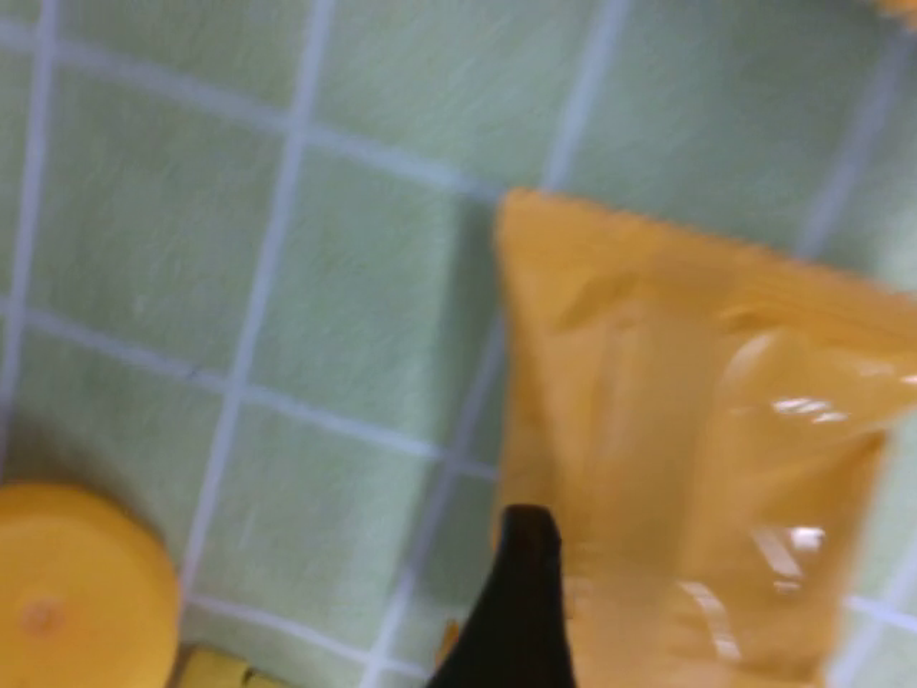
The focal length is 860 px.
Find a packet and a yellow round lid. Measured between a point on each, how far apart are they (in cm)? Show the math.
Packet: pixel (702, 432), depth ≈ 14.6 cm
Yellow round lid: pixel (72, 595), depth ≈ 14.6 cm
Gap in the image plane ≈ 10.9 cm
Depth gap = 14.6 − 14.6 = 0.0 cm
Total distance = √(gap in the image plane² + depth gap²) = √(10.9² + 0.0²) = 10.9 cm
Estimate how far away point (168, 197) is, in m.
0.153
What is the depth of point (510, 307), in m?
0.145
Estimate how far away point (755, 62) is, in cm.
13.5
